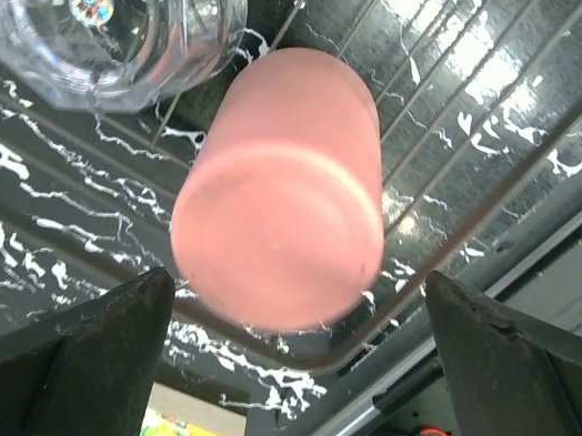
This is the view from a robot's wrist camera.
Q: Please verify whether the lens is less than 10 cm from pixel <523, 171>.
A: nope
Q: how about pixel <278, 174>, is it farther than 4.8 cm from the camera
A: yep
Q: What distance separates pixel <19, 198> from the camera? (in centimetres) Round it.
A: approximately 29 cm
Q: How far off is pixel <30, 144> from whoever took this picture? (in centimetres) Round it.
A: approximately 27 cm
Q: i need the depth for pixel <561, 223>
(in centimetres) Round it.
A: approximately 29 cm
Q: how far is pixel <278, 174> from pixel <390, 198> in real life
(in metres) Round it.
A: approximately 0.18 m
